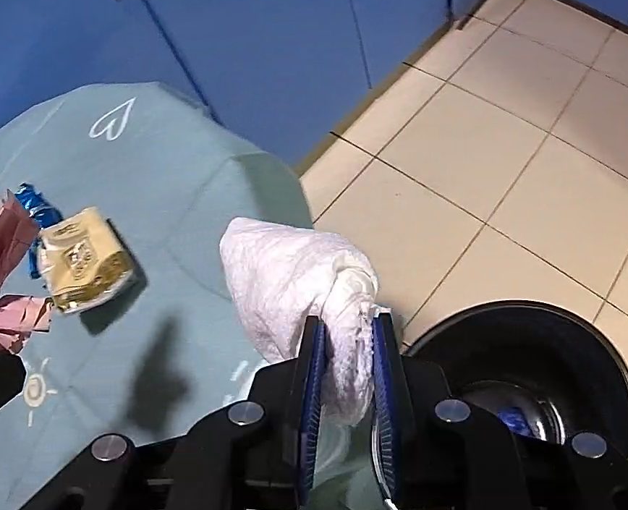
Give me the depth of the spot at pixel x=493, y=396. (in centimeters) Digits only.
49.0
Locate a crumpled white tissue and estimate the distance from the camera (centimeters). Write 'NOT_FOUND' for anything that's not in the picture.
x=297, y=281, 12.7 centimetres
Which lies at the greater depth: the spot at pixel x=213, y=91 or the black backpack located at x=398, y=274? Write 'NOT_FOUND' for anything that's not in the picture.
NOT_FOUND
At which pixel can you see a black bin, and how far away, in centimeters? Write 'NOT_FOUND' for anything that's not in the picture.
x=529, y=390, 47.9 centimetres
